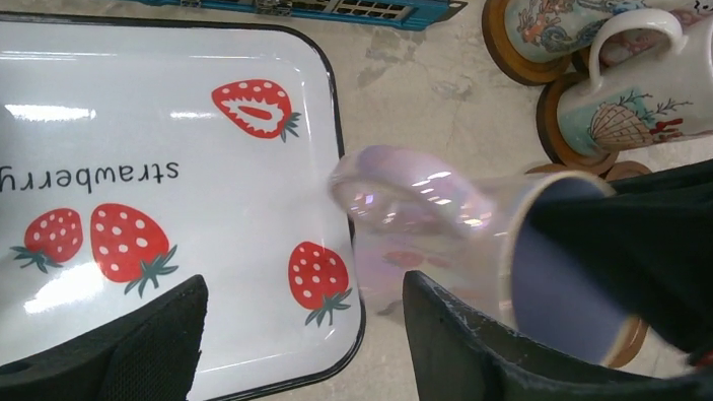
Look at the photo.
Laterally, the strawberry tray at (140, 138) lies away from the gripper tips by 4.9 inches to the left.
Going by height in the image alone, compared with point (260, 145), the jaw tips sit lower.
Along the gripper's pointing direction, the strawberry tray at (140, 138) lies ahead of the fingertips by 6.1 inches.
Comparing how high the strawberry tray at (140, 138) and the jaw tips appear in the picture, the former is higher.
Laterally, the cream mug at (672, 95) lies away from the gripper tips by 10.6 inches to the right.
